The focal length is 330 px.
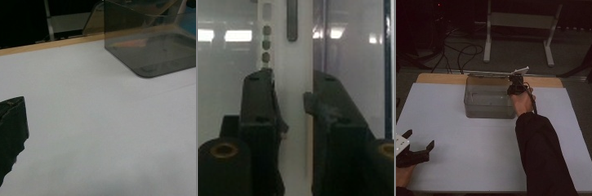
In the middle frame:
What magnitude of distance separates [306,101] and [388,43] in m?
0.110

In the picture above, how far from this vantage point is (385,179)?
0.067 meters

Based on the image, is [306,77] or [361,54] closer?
[306,77]

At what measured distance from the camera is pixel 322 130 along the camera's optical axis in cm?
8.0

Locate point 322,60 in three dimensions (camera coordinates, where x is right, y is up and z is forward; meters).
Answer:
(0.014, 0.020, 0.181)

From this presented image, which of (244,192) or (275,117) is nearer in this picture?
(244,192)

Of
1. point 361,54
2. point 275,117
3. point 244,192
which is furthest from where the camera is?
point 361,54

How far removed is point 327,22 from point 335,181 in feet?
0.395

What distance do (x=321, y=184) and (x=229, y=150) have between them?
0.077ft

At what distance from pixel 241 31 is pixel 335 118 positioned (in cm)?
11.5

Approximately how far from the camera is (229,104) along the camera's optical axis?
174 mm

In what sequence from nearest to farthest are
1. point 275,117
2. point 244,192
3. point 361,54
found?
point 244,192, point 275,117, point 361,54

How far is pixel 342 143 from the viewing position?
77 millimetres

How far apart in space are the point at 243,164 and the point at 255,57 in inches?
4.62

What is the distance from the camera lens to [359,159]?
0.078 metres

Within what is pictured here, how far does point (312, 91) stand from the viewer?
9.0cm

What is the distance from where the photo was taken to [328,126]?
7.7 centimetres

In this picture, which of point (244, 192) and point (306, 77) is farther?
point (306, 77)

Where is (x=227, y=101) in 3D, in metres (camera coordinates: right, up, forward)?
(-0.037, -0.002, 0.175)

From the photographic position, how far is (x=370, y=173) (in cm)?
7.3

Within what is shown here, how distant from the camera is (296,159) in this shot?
3.49 inches

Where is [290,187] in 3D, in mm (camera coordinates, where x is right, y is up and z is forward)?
(-2, -23, 89)
